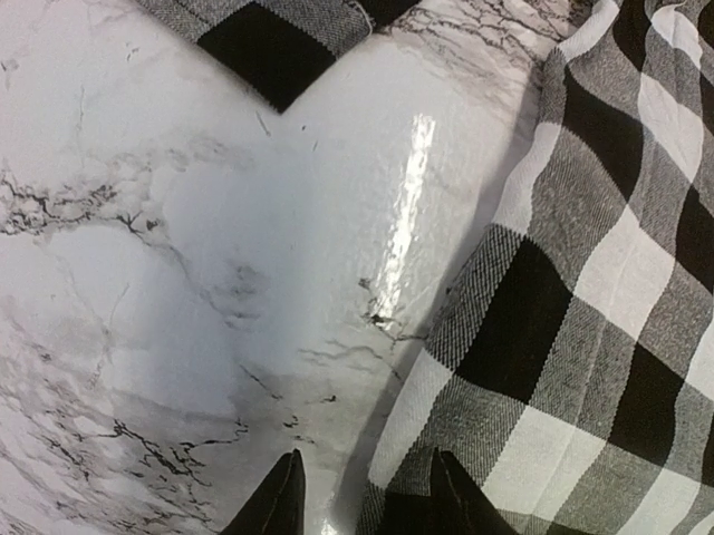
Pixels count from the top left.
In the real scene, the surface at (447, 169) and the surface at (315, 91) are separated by five centimetres, point to point.
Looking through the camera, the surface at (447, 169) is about eleven centimetres away.
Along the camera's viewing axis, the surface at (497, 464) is eleven centimetres out.
